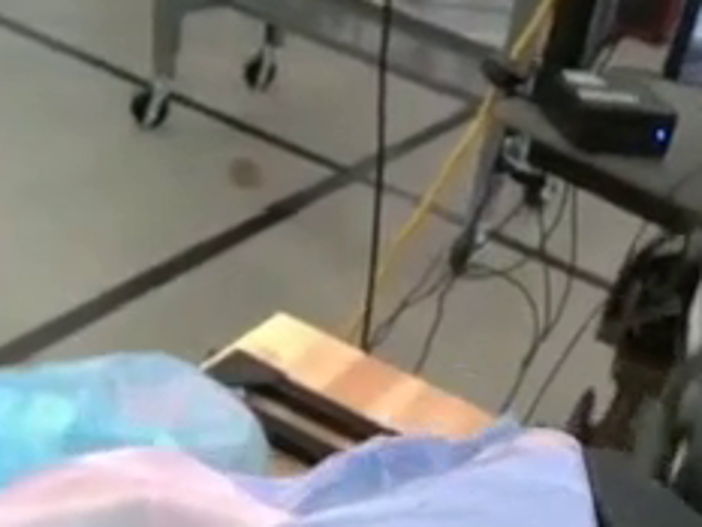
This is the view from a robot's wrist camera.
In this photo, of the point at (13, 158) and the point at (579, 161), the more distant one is the point at (13, 158).
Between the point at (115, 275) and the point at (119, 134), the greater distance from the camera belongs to the point at (119, 134).
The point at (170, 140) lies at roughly 324 cm from the camera.
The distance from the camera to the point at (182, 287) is 255 cm.
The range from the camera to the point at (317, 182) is 318 cm.
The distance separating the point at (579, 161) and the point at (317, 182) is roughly 216 cm.
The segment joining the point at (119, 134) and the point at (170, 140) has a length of 15 cm.
